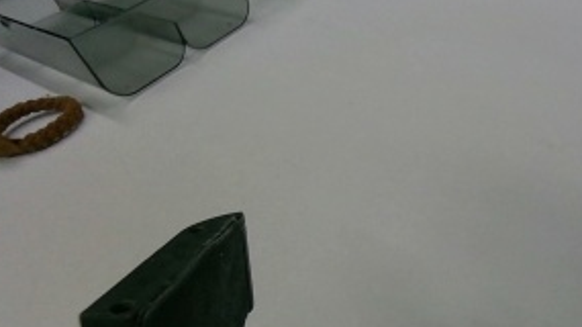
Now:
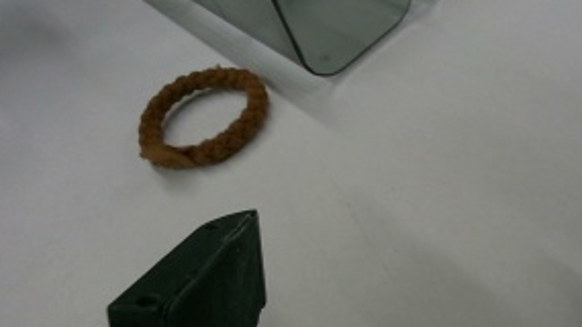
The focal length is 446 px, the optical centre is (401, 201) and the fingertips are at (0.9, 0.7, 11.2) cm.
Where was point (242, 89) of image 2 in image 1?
[64, 108]
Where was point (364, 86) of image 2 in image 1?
[152, 102]
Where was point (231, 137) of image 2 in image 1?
[49, 131]
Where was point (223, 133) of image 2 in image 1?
[43, 129]
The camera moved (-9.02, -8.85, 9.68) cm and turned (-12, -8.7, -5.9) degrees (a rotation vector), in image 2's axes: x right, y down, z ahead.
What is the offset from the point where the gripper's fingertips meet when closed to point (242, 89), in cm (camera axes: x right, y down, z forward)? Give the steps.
In image 1: (64, 108)
Lens distortion: small
With the camera's turn undone = (64, 108) rotated by (12, 8.7, 5.9) degrees = (156, -12)
Disparity in y = -12 − 89 = -101 px
Pixels from centre = -12 − 201 = -213 px
Depth = (focal length × move down − pixels from centre × move ahead) / disparity = (446 × (-8.85) − (-213) × 9.68) / (-101) = (-3947.1 − (-2061.84)) / (-101) = -1885.26 / (-101) = 18.7 cm
Right of the camera = (x − centre x) × depth / focal length = (242 − 401) × 18.7 / 446 = -6.7 cm
Down from the camera = (y − centre y) × depth / focal length = (89 − 201) × 18.7 / 446 = -4.7 cm
From the fingertips = (right, down, depth) − fingertips = (-6.7, -4.7, 18.7) − (0.9, 0.7, 11.2) = (-7.6, -5.4, 7.5) cm
Between the fingers? no
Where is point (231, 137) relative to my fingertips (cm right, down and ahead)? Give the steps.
In image 1: (49, 131)
Lens distortion: small
With the camera's turn undone = (49, 131) rotated by (12, 8.7, 5.9) degrees = (144, 11)
Disparity in y = 11 − 137 = -126 px
Pixels from centre = 11 − 201 = -190 px
Depth = (focal length × move down − pixels from centre × move ahead) / disparity = (446 × (-8.85) − (-190) × 9.68) / (-126) = (-3947.1 − (-1839.2)) / (-126) = -2107.9 / (-126) = 16.7 cm
Right of the camera = (x − centre x) × depth / focal length = (231 − 401) × 16.7 / 446 = -6.4 cm
Down from the camera = (y − centre y) × depth / focal length = (137 − 201) × 16.7 / 446 = -2.4 cm
From the fingertips = (right, down, depth) − fingertips = (-6.4, -2.4, 16.7) − (0.9, 0.7, 11.2) = (-7.3, -3.1, 5.5) cm
Between the fingers? no
